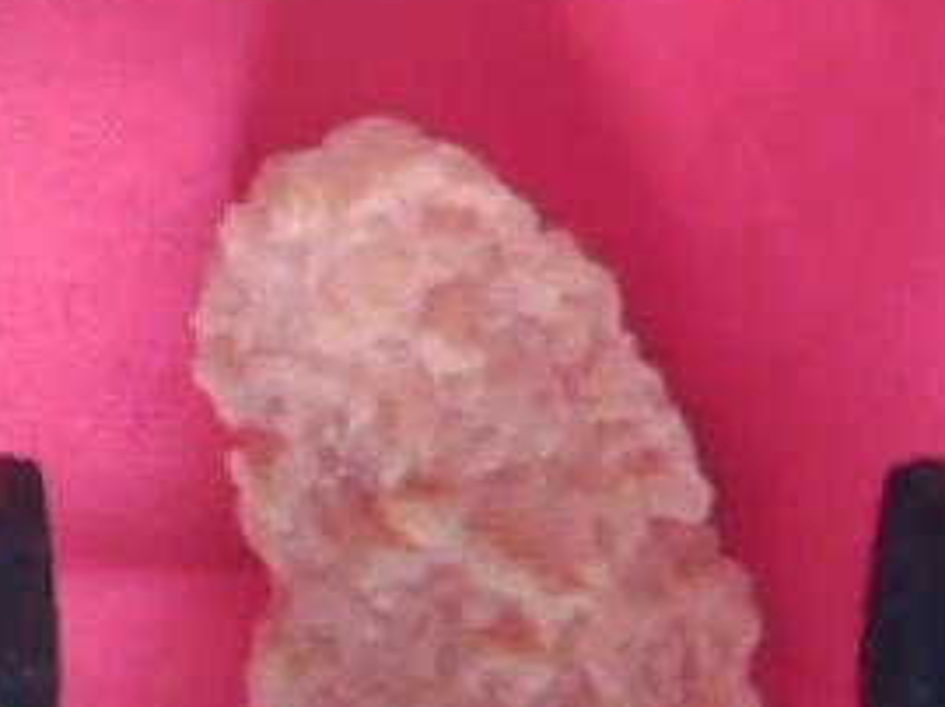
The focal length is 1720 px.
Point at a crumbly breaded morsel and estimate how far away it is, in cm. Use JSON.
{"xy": [467, 502], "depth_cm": 13.5}
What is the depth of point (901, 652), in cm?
11.1
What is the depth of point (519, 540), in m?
0.136
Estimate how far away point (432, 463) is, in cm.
13.5
